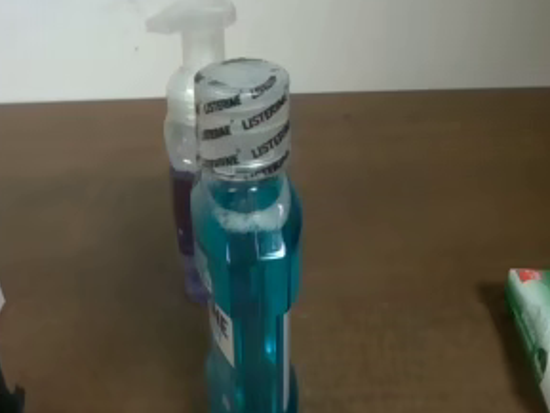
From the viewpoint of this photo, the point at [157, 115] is 59.5 cm away.
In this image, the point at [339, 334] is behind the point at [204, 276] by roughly 12.0 cm.
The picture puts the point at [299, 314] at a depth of 35.8 cm.
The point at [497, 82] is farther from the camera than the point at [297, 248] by 43.0 cm.
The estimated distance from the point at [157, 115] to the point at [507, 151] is 32.5 cm.
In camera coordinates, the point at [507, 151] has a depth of 52.6 cm.
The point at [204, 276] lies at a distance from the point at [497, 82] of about 52.3 cm.
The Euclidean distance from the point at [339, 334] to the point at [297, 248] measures 14.3 cm.
